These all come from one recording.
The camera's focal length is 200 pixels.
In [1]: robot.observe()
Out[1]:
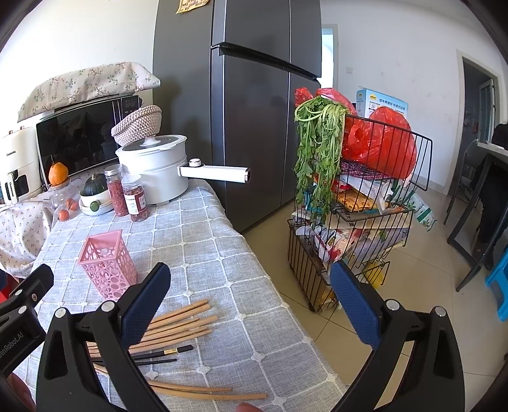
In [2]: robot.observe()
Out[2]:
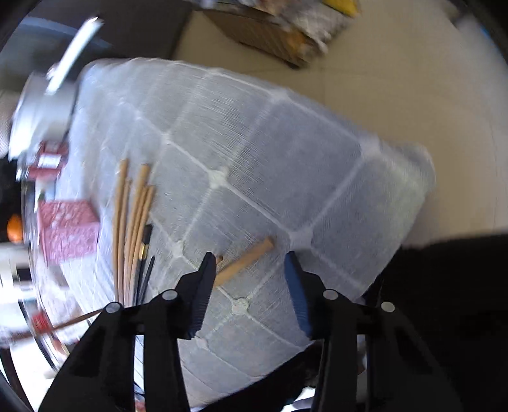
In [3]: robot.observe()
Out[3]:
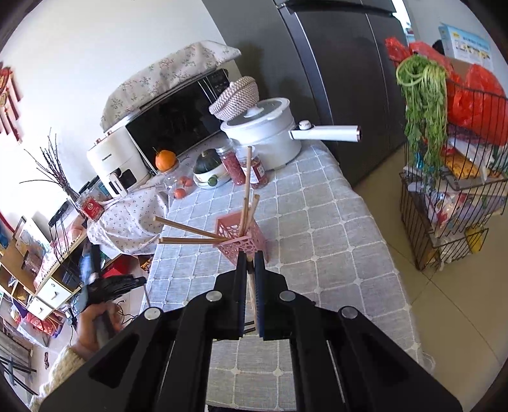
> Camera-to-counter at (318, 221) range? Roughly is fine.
The counter at (318, 221) sits about 43 centimetres away.
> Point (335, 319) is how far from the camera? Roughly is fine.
About 7 centimetres from the camera.
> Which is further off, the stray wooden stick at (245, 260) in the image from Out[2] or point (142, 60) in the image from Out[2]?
I think point (142, 60) in the image from Out[2].
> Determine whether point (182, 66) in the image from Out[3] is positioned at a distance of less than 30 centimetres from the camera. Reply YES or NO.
NO.
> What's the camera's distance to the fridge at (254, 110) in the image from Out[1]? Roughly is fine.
71 centimetres or so.
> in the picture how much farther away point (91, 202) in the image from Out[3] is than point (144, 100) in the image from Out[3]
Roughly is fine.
16 centimetres, approximately.
